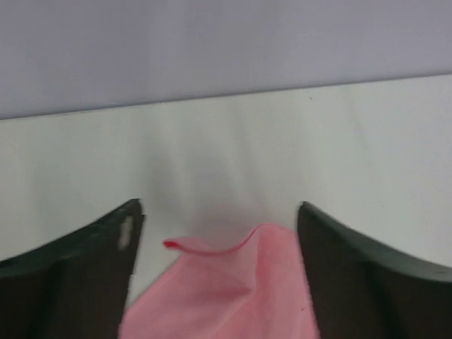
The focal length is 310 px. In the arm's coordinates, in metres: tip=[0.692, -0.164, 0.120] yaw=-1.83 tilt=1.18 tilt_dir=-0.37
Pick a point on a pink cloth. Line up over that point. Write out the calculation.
Pink cloth: pixel (231, 293)
Where the gripper would land: (187, 227)
Offset right in the image ≈ 0.034 m
Offset up in the image ≈ -0.047 m
Image right, in the arm's axes = (cos(yaw), sin(yaw)) = (cos(-1.83), sin(-1.83)) = (-0.256, -0.967)
Image up, in the arm's axes = (-sin(yaw), cos(yaw)) = (0.967, -0.256)
Move = offset right × image right + offset up × image up = 0.034 × (-0.256, -0.967) + (-0.047) × (0.967, -0.256) = (-0.054, -0.021) m
Target = tip + move = (0.692, -0.164) + (-0.054, -0.021) = (0.638, -0.185) m
Length of the move = √((-0.054)² + (-0.021)²) = 0.058 m
Lined up already (within 0.02 m)? 0.058 ≥ 0.02, so no
